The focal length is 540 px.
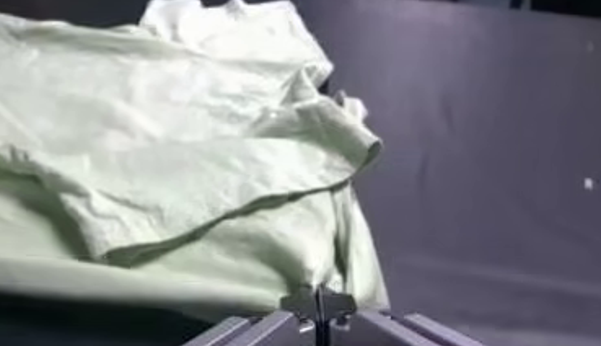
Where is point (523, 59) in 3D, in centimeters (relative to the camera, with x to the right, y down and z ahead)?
(21.4, -10.9, 51.8)

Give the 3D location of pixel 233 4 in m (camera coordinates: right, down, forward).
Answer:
(-0.067, -0.169, 0.536)

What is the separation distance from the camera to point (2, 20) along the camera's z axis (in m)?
0.467

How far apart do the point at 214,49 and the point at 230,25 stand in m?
0.057

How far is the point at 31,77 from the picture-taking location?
40.0 centimetres

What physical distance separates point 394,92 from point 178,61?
7.11 inches

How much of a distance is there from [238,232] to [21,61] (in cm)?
27.3

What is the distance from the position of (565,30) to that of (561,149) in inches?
10.29

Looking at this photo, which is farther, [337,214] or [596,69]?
[596,69]

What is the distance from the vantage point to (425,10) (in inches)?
24.18

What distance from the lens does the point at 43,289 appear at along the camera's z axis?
237 millimetres

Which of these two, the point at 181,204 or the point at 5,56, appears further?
the point at 5,56

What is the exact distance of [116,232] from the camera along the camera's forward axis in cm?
25.6

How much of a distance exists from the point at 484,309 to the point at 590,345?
49mm

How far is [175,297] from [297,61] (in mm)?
259

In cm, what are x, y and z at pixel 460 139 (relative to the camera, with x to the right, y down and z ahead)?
(11.6, -2.4, 39.5)

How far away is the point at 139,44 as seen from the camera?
443 millimetres

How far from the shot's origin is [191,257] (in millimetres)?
260

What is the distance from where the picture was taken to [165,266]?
257 millimetres

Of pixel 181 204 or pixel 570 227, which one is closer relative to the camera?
pixel 181 204

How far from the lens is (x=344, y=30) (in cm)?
55.1

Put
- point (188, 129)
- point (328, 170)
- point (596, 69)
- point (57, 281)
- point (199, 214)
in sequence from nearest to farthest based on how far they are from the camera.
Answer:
point (57, 281) → point (199, 214) → point (328, 170) → point (188, 129) → point (596, 69)

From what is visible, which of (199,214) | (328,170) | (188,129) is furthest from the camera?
(188,129)
